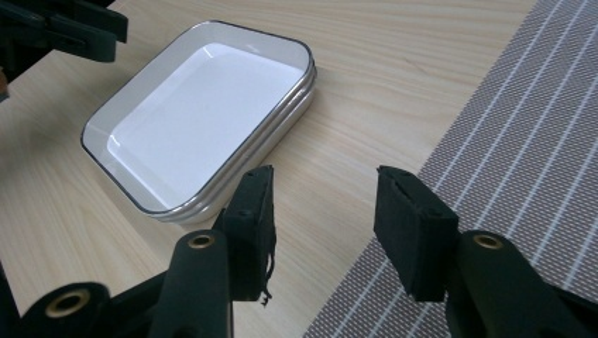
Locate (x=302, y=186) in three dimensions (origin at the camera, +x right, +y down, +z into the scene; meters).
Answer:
(0.003, 0.010, 0.191)

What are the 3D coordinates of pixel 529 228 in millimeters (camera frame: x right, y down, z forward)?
(108, 28, 142)

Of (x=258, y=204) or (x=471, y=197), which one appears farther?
(x=471, y=197)

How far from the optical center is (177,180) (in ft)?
0.714

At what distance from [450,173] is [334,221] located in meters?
0.068

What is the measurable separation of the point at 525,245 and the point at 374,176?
7.8 centimetres

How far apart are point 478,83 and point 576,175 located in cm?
7.5

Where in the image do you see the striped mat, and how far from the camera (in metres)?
(522, 133), 0.166 metres

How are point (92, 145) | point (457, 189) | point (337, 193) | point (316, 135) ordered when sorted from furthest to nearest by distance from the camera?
point (92, 145) > point (316, 135) > point (337, 193) > point (457, 189)

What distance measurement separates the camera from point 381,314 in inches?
5.59

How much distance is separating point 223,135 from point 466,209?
0.165m

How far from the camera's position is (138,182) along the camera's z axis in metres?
0.220

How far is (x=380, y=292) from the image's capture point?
5.79 inches

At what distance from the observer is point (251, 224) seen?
0.235 feet

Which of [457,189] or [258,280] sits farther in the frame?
[457,189]

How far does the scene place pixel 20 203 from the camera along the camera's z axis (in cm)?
25.9

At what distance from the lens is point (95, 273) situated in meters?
0.201

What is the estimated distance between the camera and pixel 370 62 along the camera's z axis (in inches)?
9.01
